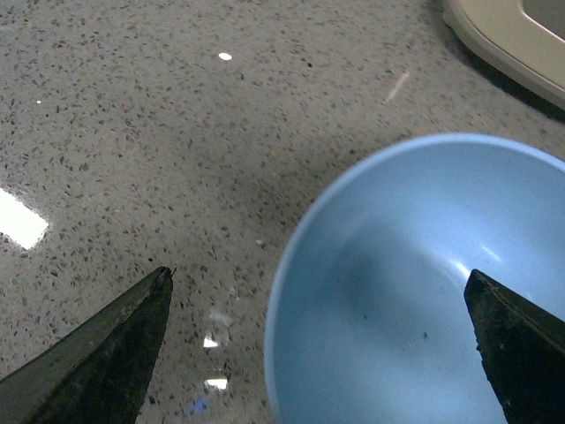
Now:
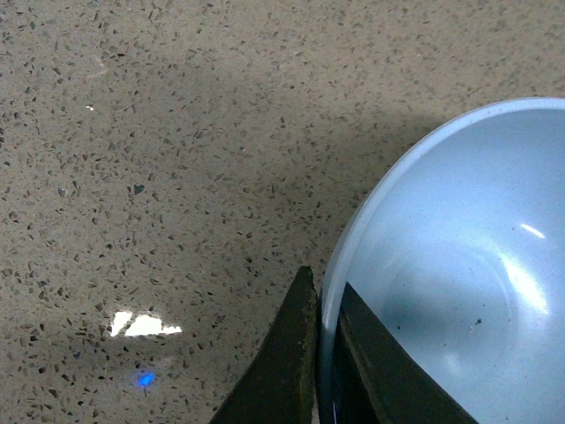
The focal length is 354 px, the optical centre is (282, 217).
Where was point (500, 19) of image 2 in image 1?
out of view
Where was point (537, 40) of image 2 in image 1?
out of view
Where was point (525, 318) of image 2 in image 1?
out of view
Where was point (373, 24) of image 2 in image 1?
out of view
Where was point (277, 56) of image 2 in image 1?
out of view
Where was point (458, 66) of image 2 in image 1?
out of view
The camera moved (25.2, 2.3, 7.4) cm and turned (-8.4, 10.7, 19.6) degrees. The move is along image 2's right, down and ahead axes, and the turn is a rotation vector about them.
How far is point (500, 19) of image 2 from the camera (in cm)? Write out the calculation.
In image 1: out of view, so can't triangulate
Estimated depth ≈ 18.4 cm
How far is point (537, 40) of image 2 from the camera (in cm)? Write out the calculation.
In image 1: out of view, so can't triangulate
Estimated depth ≈ 18.8 cm
